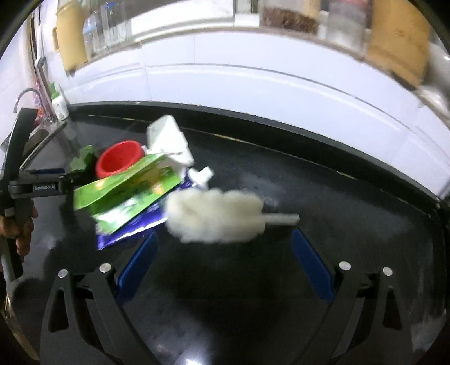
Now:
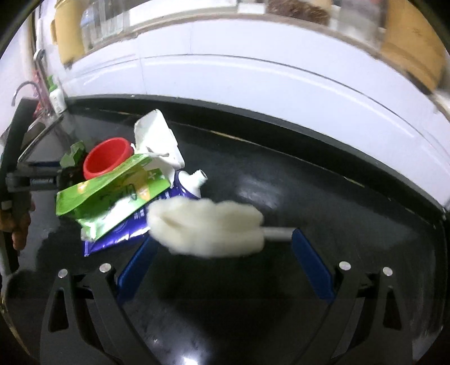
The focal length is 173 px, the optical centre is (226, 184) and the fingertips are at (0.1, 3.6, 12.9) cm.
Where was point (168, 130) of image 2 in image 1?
[179, 132]
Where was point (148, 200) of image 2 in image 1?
[161, 195]
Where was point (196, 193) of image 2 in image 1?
[205, 187]
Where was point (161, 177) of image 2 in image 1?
[173, 173]
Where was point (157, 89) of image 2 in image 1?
[162, 96]
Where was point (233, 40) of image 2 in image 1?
[232, 51]
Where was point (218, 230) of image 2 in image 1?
[226, 215]
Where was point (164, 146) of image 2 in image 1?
[176, 146]
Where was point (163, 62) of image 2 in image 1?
[167, 71]
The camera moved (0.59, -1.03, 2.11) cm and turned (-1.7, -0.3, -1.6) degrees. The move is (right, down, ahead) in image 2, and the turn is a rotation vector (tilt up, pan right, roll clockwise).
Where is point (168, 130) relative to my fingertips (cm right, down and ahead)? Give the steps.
In image 1: (179, 132)
Lens distortion: too large to triangulate
Depth by eye ≈ 14.1 cm
Right of the camera ≈ -5.0 cm
Down from the camera ≈ -4.7 cm
Offset = (right, down, depth) − fingertips = (-5.0, -4.7, 14.1) − (0.1, 3.6, 12.9) = (-5.1, -8.3, 1.2) cm
Between the fingers? no
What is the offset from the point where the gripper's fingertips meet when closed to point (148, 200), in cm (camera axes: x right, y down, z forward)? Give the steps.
In image 1: (161, 195)
Lens distortion: too large to triangulate
Depth by eye ≈ 14.3 cm
Right of the camera ≈ -6.9 cm
Down from the camera ≈ 1.5 cm
Offset = (right, down, depth) − fingertips = (-6.9, 1.5, 14.3) − (0.1, 3.6, 12.9) = (-7.0, -2.1, 1.4) cm
Between the fingers? no
